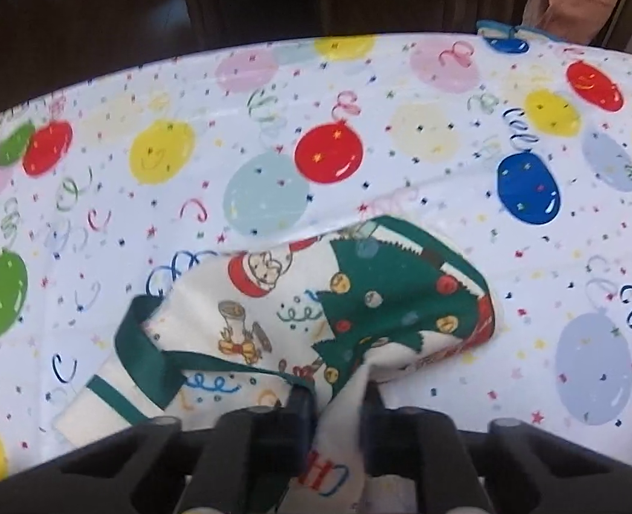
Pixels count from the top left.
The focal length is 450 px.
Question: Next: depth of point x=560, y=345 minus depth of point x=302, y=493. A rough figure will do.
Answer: Approximately 6 cm.

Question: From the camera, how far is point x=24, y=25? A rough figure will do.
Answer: Approximately 183 cm.

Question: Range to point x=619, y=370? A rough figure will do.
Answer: Around 17 cm.

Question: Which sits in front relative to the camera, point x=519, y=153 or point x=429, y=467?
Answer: Point x=429, y=467 is the nearer one.

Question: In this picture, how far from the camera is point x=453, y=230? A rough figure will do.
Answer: 21 cm from the camera.

